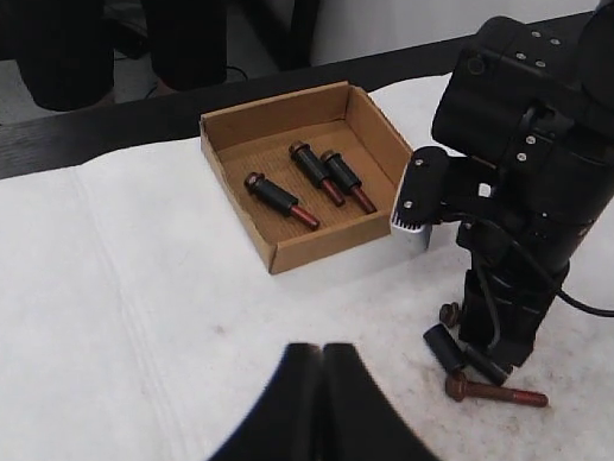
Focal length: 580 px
Operator: Which one's nearer, the point at 335,153 or the point at 468,32?
Robot: The point at 335,153
Operator: Let me know the depth of the cardboard box at 331,250. (in cm)
Robot: 46.9 centimeters
Operator: farther from camera: the point at 596,82 or the point at 386,119?
Robot: The point at 386,119
Operator: How far is the cardboard box at 331,250 located from the point at 386,119 in cm?
Robot: 14.3 centimeters
Operator: Of the point at 54,368 and the point at 282,119, which is a longer way from the camera?
Robot: The point at 282,119
Operator: Camera-to-point at 563,423 range in cm?
Robot: 41.7 centimeters
